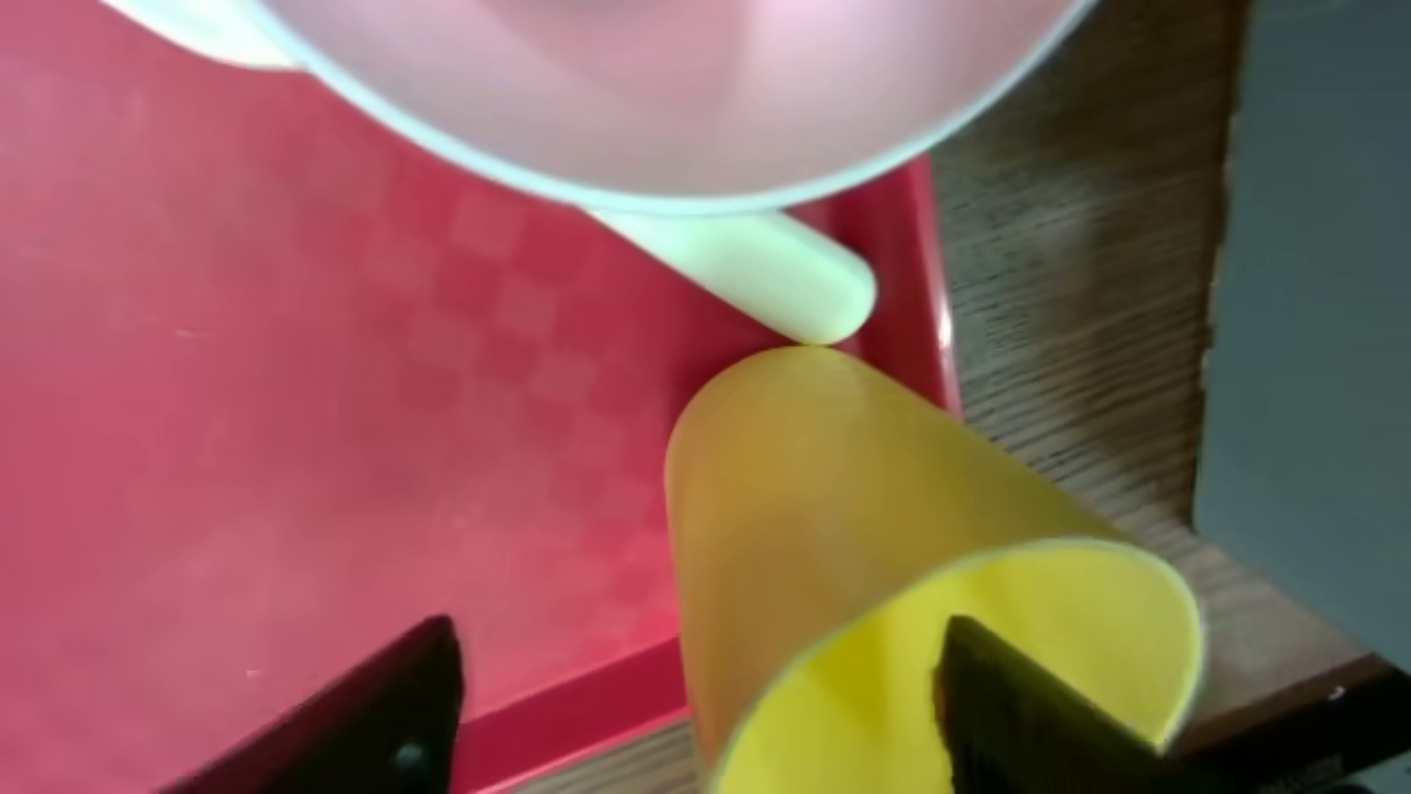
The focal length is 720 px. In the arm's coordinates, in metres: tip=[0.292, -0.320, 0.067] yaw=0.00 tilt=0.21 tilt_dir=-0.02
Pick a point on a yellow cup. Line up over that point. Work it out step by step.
Yellow cup: at (865, 528)
Where the gripper would land: (699, 652)
Offset right in the picture ~ 0.020 m
Offset up in the picture ~ 0.019 m
Picture right, in the arm's axes = (cos(yaw), sin(yaw)) = (cos(0.00), sin(0.00)) = (1.000, 0.000)
Picture up, in the arm's axes = (-sin(yaw), cos(yaw)) = (0.000, 1.000)
Move = offset right * picture right + offset up * picture up = 0.020 * (1.000, 0.000) + 0.019 * (0.000, 1.000) = (0.020, 0.019) m
Goal = tip + move = (0.292, -0.320) + (0.020, 0.019) = (0.312, -0.301) m
Distance to move = sqrt(0.020**2 + 0.019**2) = 0.028 m
Lined up before moving (within 0.02 m)? 0.028 >= 0.02, so no
